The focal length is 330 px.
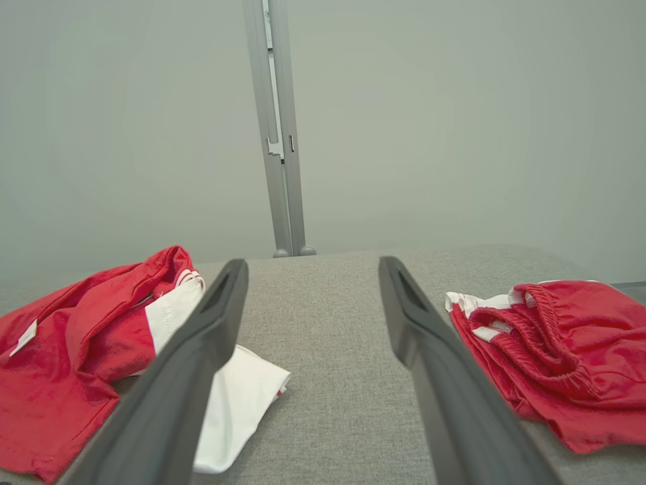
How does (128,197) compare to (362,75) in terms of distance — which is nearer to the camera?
(362,75)

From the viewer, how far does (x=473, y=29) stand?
0.65 meters

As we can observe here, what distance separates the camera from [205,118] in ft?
2.21

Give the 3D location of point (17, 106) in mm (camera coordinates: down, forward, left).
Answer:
(-288, 633, 644)

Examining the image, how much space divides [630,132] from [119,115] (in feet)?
3.62

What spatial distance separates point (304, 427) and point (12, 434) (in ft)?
0.73

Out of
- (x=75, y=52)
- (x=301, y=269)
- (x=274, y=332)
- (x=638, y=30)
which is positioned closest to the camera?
(x=274, y=332)

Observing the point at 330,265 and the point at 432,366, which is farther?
the point at 330,265

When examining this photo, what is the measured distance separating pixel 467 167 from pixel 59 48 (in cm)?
88.2

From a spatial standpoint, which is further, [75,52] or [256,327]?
[75,52]

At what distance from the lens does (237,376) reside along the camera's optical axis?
0.24 m

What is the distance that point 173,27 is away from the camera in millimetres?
604

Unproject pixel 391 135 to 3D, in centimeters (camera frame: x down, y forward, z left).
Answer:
(-23.0, 71.8, -14.6)

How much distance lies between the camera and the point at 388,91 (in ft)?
2.24

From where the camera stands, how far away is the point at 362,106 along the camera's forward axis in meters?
0.69

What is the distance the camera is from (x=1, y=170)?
26.84 inches

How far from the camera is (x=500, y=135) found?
731 mm

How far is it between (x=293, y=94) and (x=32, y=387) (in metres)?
0.62

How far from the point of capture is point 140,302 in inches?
10.85

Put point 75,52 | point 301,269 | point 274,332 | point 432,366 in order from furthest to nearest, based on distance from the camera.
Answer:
point 75,52 → point 301,269 → point 274,332 → point 432,366

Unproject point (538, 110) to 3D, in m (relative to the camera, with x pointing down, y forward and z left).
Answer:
(-0.277, 0.713, -0.454)

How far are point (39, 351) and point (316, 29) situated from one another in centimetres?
66.6

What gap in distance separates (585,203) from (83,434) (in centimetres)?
100.8
